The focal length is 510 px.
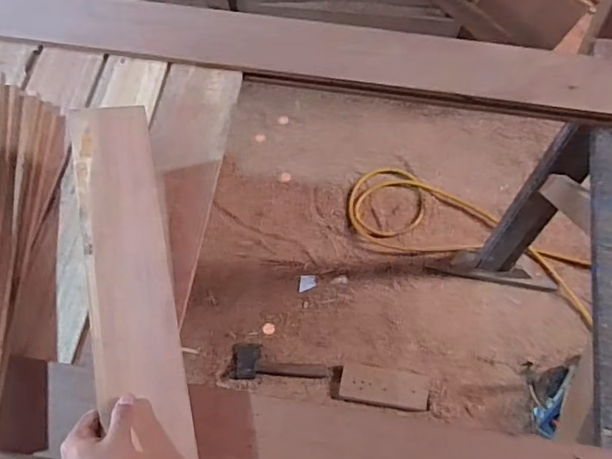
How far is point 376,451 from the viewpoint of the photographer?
638 millimetres

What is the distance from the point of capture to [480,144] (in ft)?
5.708

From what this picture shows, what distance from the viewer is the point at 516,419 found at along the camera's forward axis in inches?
51.79

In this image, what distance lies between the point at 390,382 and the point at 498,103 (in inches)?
31.69

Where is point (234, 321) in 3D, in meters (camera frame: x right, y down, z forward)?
(-0.212, 0.283, 1.497)

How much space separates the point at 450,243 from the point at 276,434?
1.102m

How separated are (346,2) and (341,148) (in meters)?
0.429

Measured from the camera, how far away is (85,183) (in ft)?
2.290

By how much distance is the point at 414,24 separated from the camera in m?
1.636

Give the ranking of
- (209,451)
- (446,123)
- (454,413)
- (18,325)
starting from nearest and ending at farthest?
(209,451) → (18,325) → (454,413) → (446,123)

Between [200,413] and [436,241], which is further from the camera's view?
[436,241]

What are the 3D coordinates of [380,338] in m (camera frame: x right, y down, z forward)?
(0.223, 0.330, 1.474)

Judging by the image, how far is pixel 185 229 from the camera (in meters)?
0.788

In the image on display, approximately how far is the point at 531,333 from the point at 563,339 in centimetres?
10.3

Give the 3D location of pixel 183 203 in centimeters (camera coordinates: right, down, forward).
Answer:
(-18.7, -3.4, 80.0)

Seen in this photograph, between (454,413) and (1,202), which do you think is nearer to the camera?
(1,202)

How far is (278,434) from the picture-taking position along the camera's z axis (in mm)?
642

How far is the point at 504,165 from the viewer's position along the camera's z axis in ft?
5.723

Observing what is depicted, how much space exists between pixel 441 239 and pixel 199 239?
101.6 centimetres

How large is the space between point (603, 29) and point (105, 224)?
1.430 metres

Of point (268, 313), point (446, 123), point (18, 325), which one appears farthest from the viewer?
point (446, 123)

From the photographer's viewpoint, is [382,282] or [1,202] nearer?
[1,202]

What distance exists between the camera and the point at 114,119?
748 mm
